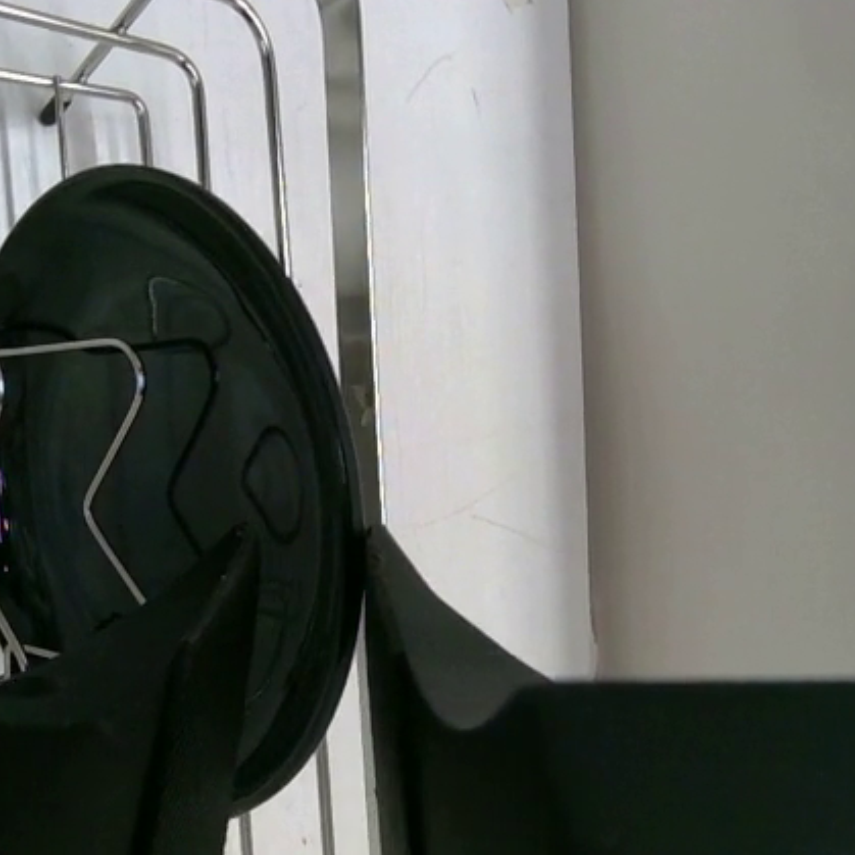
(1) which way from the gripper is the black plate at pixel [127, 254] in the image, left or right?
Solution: Left.
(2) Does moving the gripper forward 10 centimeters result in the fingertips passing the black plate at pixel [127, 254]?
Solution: Yes.
